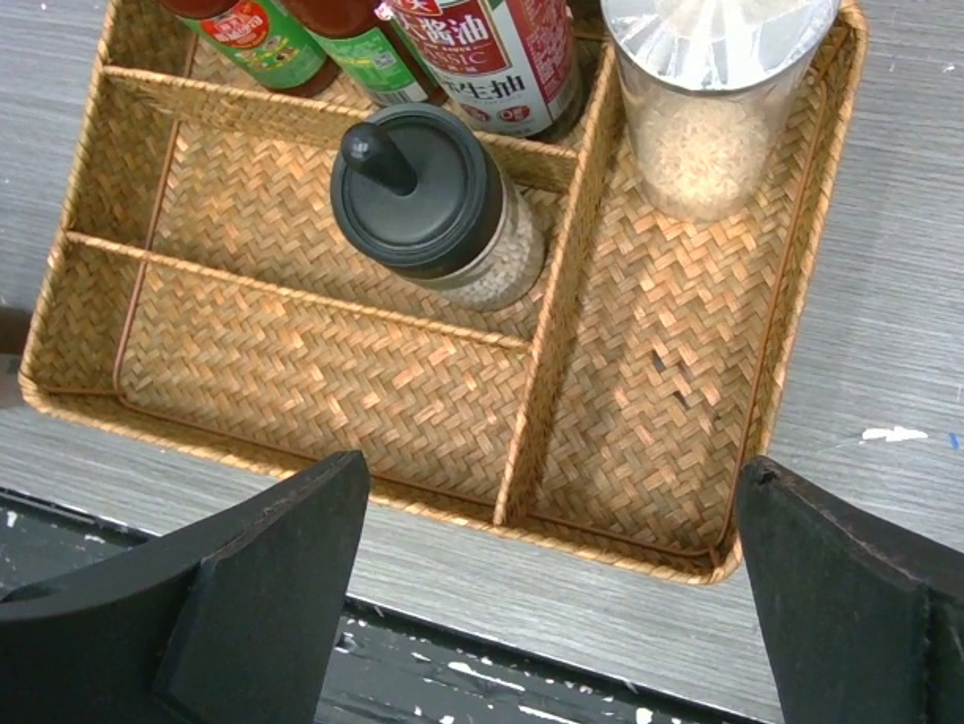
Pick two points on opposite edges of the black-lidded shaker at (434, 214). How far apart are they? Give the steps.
Real size ≈ 5.6 cm
Endpoints: (380, 263), (494, 161)
Apparent size = √((494 - 380)² + (263 - 161)²) = 153 px
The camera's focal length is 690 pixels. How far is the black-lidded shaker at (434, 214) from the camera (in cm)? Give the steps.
Depth = focal length · real size / apparent size = 690 · 5.6 / 153 = 25.3 cm
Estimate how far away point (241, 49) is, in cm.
32.2
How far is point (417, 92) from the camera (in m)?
0.34
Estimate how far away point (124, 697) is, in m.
0.07
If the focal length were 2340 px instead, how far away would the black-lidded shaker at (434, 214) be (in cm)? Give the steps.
Depth = focal length · real size / apparent size = 2340 · 5.6 / 153 = 85.6 cm
